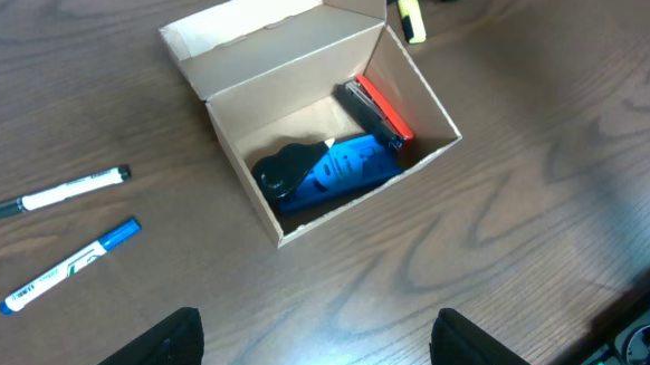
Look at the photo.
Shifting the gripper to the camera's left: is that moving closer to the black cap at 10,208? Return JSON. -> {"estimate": "yes"}
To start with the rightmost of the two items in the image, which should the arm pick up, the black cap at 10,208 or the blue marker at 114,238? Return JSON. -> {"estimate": "the blue marker"}
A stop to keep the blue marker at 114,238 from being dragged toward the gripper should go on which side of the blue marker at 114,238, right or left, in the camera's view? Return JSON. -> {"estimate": "right"}
